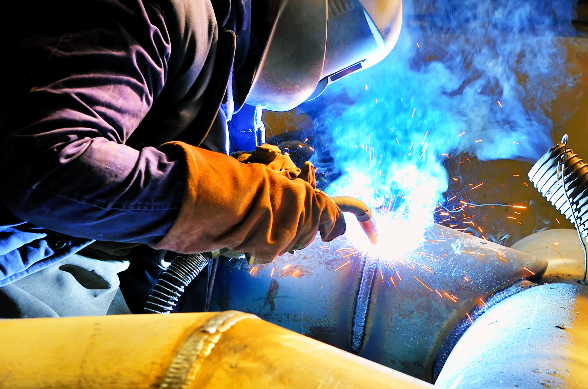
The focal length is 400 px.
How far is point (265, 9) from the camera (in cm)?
69.7
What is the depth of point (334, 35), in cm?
80.4
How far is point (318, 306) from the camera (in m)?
0.76
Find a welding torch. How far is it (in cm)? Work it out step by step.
Position in the image: (200, 261)
Endpoints: (147, 298), (370, 210)
Size in the image = √((370 − 147)² + (298 − 210)²) = 240 px
True size ≈ 41.3 cm
Depth = focal length × true size / size in the image = 400 × 41.3 / 240 = 68.8 cm
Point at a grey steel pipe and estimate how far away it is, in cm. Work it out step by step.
Position in the image: (387, 301)
Endpoints: (211, 301), (546, 265)
Size in the image = √((546 − 211)² + (301 − 265)²) = 337 px
True size ≈ 64.7 cm
Depth = focal length × true size / size in the image = 400 × 64.7 / 337 = 76.8 cm
